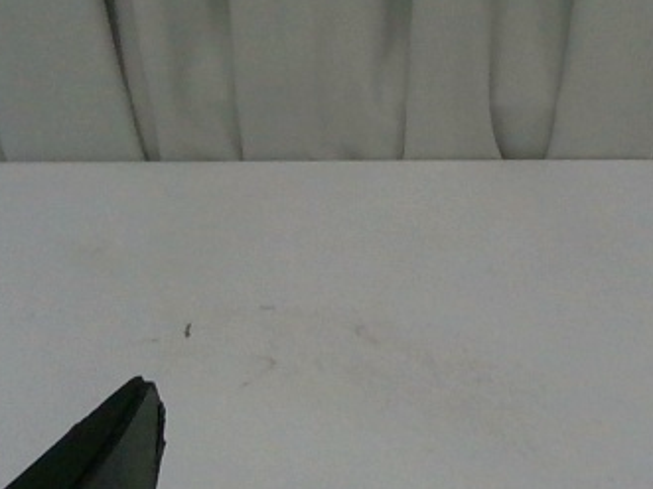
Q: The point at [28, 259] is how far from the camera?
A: approximately 60.7 cm
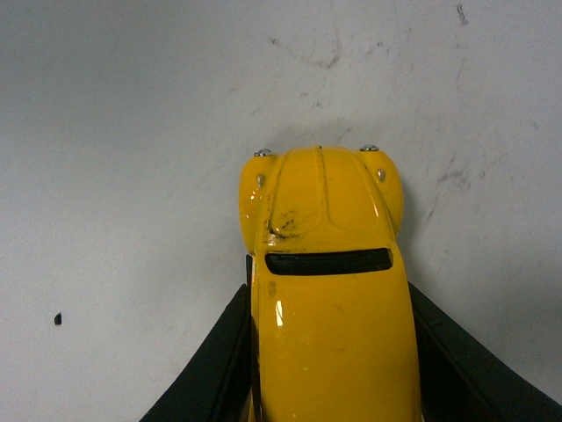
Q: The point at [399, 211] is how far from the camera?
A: approximately 10.0 cm
